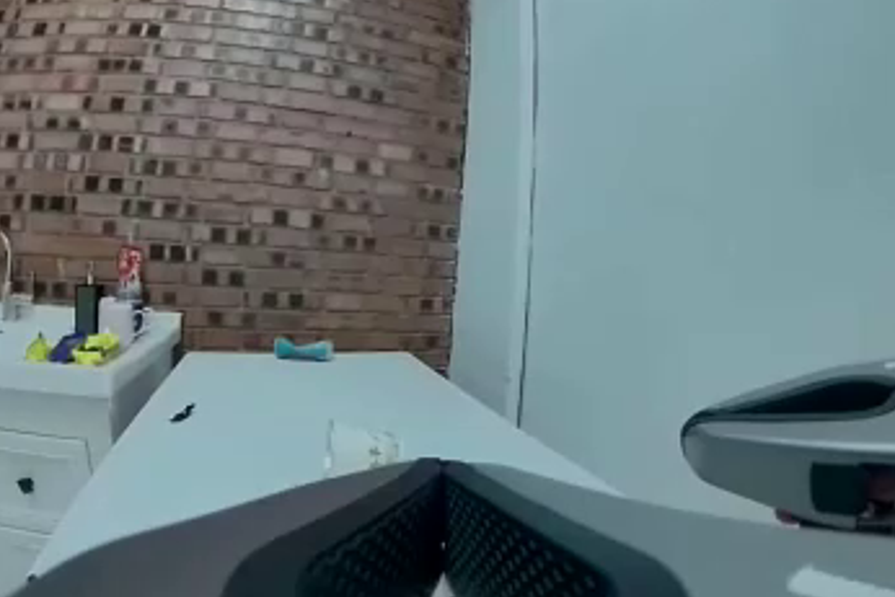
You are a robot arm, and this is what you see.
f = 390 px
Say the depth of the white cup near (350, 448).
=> 39.4 cm.
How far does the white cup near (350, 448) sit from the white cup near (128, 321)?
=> 76.3 cm.
